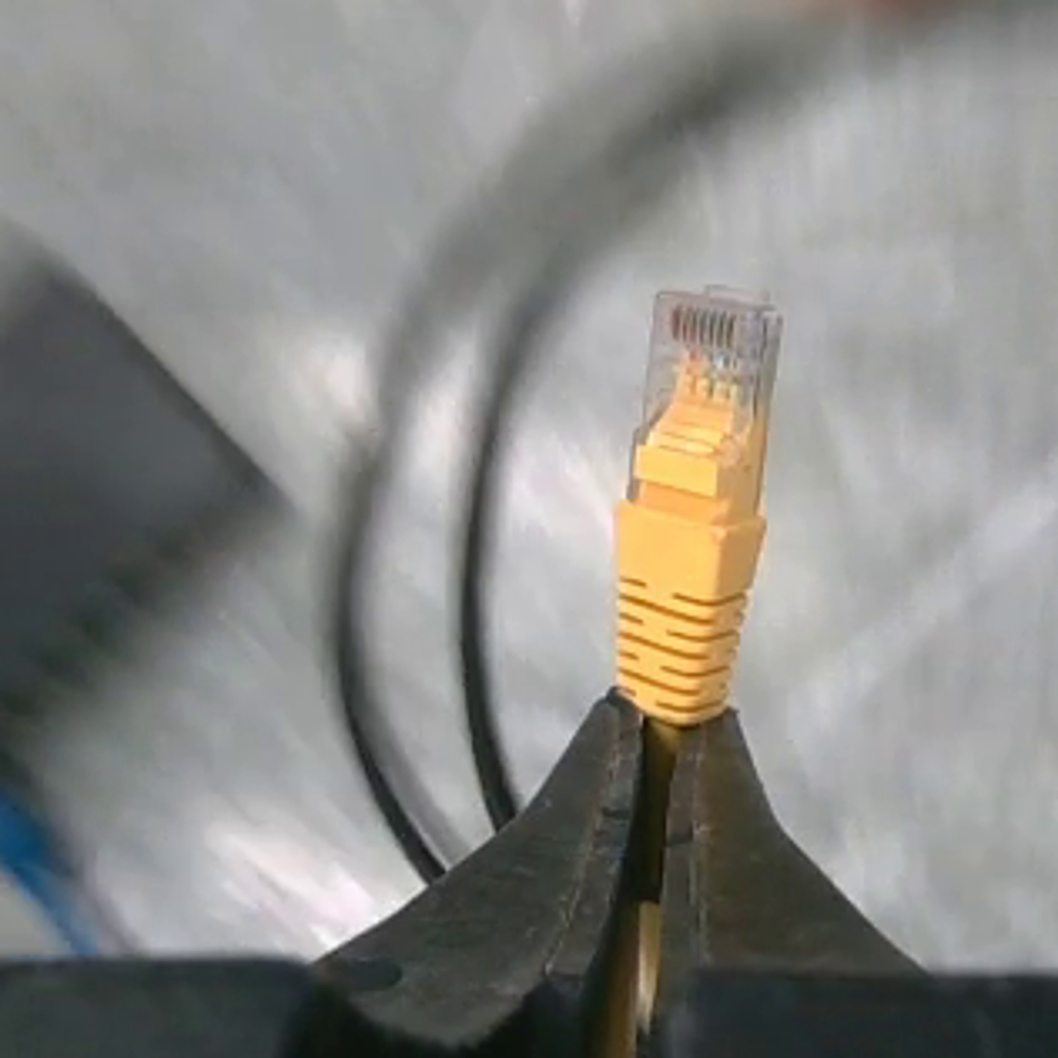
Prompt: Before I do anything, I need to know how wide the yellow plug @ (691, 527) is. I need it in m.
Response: 0.014 meters

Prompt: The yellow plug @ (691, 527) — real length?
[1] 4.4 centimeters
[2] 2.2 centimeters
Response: 1

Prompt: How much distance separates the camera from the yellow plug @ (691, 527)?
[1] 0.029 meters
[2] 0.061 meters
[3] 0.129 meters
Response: 3

